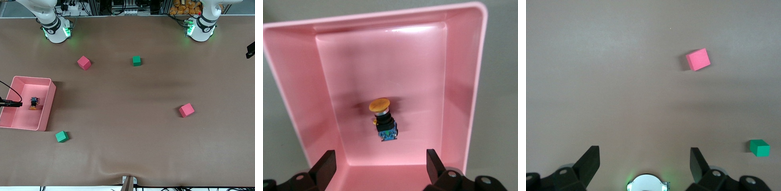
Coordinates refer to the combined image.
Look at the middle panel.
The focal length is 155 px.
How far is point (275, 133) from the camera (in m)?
0.356
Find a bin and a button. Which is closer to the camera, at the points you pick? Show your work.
Bin: pixel (298, 99), depth ≈ 22.9 cm
Button: pixel (382, 119), depth ≈ 28.7 cm
Compare the depths: 22.9 < 28.7
Closer to the camera: bin
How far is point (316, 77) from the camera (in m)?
0.271
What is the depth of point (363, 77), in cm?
29.0
